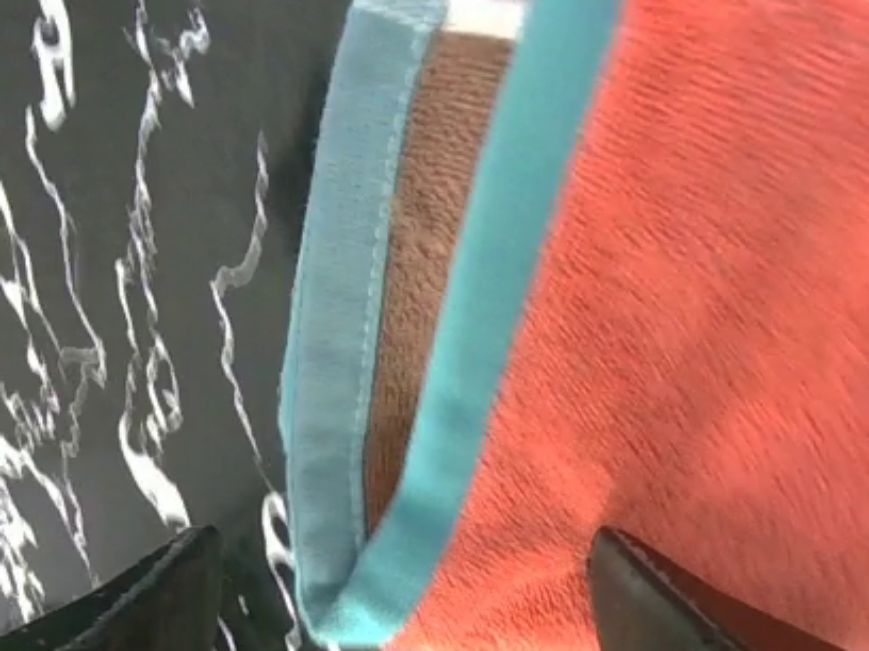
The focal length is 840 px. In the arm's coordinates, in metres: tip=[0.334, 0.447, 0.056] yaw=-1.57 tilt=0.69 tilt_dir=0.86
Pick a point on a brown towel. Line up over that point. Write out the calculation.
Brown towel: at (463, 69)
Spot straight below the gripper: (403, 549)
Gap right in the image ≈ 0.002 m
Gap up in the image ≈ 0.079 m
Image right, in the arm's axes = (cos(yaw), sin(yaw)) = (cos(-1.57), sin(-1.57)) = (0.001, -1.000)
Image up, in the arm's axes = (-sin(yaw), cos(yaw)) = (1.000, 0.001)
Move = gap right × image right + gap up × image up = 0.002 × (0.001, -1.000) + 0.079 × (1.000, 0.001) = (0.079, -0.002) m
New position = tip + move = (0.334, 0.447) + (0.079, -0.002) = (0.413, 0.445) m
Length of the move = √(0.079² + (-0.002)²) = 0.079 m
Lined up already (within 0.02 m)? 0.079 ≥ 0.02, so no
